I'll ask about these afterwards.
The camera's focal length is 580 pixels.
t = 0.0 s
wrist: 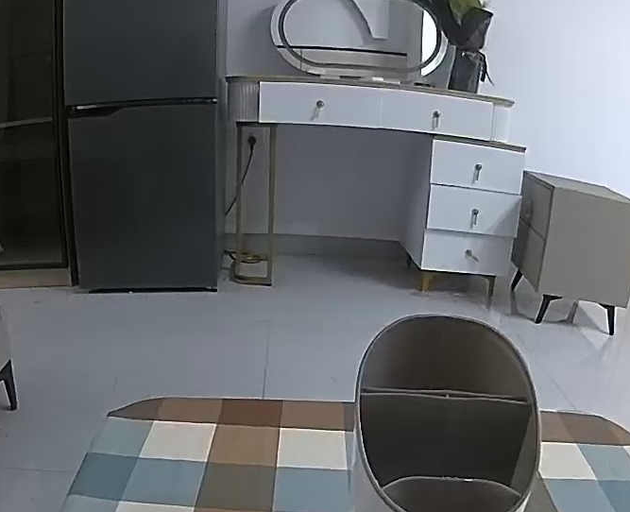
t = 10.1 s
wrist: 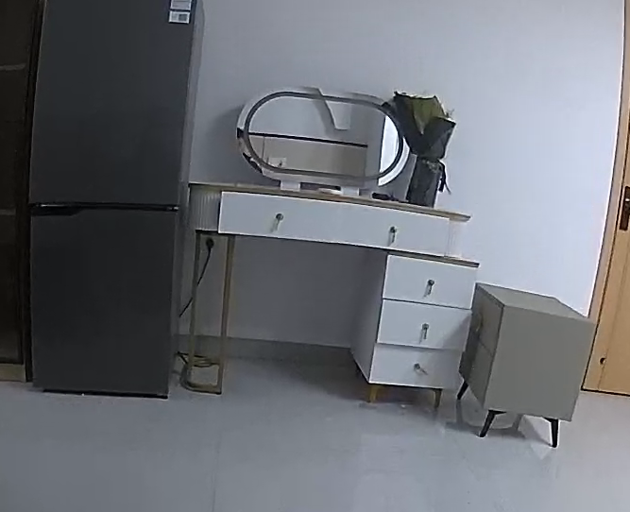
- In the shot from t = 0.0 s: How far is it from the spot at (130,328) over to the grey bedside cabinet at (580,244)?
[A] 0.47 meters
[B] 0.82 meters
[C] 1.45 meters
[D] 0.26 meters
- [C] 1.45 meters
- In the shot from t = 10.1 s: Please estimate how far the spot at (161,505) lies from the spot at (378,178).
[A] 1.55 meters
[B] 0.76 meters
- [A] 1.55 meters
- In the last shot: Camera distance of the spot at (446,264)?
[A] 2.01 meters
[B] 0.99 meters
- [A] 2.01 meters
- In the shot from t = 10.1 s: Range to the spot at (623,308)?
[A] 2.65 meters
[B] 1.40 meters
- [A] 2.65 meters
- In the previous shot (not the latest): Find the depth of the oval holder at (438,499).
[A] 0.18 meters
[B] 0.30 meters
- [B] 0.30 meters
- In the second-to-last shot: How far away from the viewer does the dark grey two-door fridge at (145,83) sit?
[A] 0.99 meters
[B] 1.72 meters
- [B] 1.72 meters
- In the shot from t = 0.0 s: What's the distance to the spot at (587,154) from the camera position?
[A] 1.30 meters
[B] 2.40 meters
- [B] 2.40 meters
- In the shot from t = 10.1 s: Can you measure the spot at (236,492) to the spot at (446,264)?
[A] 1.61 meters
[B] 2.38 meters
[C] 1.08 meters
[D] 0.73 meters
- [C] 1.08 meters
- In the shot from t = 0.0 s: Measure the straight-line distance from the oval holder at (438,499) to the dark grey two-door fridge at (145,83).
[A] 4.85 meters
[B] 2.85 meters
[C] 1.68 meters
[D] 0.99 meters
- [C] 1.68 meters
